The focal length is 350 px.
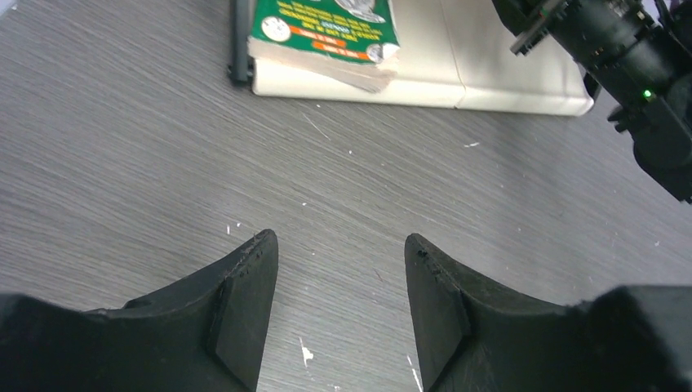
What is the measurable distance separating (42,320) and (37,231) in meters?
0.274

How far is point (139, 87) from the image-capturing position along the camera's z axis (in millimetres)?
291

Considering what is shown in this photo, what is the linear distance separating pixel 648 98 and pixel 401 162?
214 millimetres

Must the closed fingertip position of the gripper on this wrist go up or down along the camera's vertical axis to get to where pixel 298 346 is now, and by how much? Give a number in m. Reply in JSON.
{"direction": "down", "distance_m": 0.104}

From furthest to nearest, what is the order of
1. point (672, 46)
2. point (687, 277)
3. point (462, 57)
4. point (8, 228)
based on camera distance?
point (687, 277)
point (462, 57)
point (672, 46)
point (8, 228)

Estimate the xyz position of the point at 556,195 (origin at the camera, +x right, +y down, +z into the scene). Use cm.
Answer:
(26.9, -0.4, 44.8)

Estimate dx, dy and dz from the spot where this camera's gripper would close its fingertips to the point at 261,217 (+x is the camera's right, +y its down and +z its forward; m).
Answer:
(-0.070, -0.001, 0.154)

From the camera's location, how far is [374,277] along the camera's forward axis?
1.079 feet

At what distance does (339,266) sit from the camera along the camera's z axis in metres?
0.318

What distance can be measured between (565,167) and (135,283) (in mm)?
507

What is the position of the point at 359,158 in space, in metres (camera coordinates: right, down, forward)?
(0.014, -0.040, 0.353)

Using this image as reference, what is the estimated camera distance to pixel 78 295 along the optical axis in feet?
0.797

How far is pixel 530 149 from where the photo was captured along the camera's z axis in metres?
0.450

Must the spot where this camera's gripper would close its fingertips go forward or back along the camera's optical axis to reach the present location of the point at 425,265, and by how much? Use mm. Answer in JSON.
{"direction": "back", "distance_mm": 41}

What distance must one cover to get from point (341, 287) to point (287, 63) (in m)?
0.199

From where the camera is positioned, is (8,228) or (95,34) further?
(95,34)

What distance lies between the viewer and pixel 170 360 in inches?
2.32

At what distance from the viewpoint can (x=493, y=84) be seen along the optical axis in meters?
0.413

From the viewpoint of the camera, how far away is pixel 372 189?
0.350 m

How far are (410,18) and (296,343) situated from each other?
0.355 m

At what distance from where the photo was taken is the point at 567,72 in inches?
18.64

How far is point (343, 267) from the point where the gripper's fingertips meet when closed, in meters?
0.176

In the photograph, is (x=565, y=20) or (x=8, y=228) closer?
(x=8, y=228)

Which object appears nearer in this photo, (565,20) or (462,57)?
(565,20)

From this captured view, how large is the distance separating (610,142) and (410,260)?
54.5 cm

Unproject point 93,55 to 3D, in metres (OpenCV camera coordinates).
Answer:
(-0.205, -0.116, 0.284)

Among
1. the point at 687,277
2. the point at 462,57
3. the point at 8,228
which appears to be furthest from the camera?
the point at 687,277
